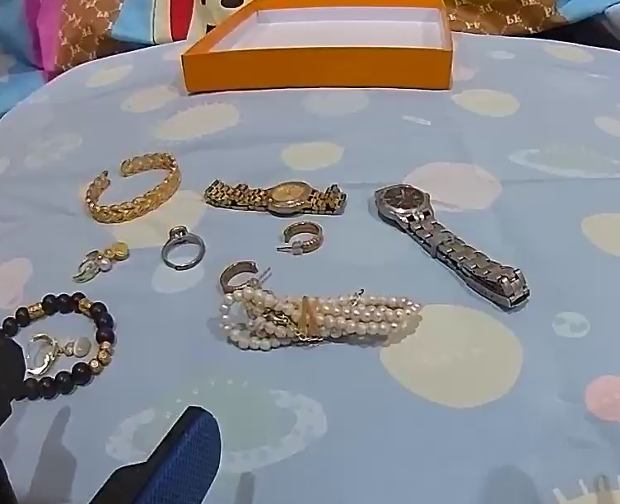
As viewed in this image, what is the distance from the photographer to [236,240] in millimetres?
235

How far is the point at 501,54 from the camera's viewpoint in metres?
0.41

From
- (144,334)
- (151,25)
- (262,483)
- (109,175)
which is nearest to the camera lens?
(262,483)

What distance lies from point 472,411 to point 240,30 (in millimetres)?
441

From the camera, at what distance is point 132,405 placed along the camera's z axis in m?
0.17

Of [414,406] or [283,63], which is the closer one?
[414,406]

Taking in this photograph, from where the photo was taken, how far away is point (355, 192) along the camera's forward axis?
0.25 meters

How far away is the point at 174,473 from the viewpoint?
0.09 m

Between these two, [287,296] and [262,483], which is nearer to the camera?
[262,483]

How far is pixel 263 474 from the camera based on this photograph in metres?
0.14

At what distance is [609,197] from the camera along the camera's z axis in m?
0.23

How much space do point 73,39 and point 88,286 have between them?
0.53m

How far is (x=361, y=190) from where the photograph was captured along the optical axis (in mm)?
252

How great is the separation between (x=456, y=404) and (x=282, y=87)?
0.29 m

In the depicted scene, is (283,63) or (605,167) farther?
(283,63)

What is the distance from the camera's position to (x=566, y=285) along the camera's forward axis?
18.5cm

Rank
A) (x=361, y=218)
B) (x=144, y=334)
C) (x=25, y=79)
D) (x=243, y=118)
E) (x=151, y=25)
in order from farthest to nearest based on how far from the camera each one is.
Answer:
(x=25, y=79) → (x=151, y=25) → (x=243, y=118) → (x=361, y=218) → (x=144, y=334)

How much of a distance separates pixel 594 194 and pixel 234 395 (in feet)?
0.65

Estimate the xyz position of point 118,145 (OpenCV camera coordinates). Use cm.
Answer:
(-13.6, -7.3, 33.5)

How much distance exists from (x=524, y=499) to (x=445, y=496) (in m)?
0.02

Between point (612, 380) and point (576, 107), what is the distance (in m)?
0.24

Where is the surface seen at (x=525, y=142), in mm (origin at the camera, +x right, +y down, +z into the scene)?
(125, -66, 278)

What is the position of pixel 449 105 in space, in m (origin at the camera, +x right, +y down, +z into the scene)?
(0.091, -0.099, 0.324)
